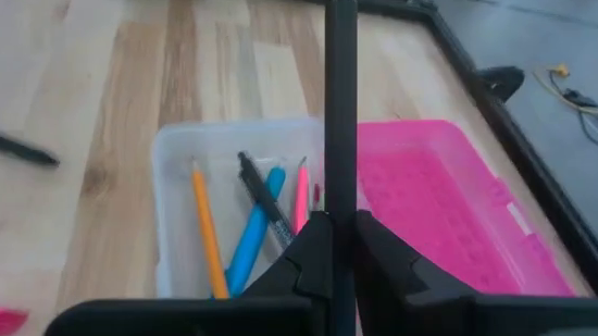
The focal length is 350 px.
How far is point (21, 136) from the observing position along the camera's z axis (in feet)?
0.791

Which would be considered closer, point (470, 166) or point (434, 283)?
point (434, 283)

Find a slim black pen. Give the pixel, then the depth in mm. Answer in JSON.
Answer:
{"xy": [339, 109], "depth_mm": 100}

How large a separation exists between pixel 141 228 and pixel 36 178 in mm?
76

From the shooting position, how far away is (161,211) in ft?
0.663

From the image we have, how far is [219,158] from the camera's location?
26.2 cm

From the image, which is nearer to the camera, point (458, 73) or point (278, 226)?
point (278, 226)

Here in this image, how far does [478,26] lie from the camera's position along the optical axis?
275.7cm

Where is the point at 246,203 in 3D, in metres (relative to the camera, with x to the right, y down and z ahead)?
(-0.038, 0.026, 0.254)

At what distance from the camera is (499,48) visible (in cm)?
260.7

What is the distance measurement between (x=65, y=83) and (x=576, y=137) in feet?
8.765

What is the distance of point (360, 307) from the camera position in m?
0.081

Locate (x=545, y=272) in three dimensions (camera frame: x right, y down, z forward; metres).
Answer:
(0.186, 0.079, 0.262)

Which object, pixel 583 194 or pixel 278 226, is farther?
pixel 583 194

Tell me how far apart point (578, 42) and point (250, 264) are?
4.024 metres

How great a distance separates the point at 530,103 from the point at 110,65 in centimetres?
257.2

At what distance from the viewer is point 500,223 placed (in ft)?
0.953

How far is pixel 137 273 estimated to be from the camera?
21.0 centimetres

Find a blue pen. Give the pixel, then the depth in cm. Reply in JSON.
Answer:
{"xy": [250, 234], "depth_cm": 22.7}
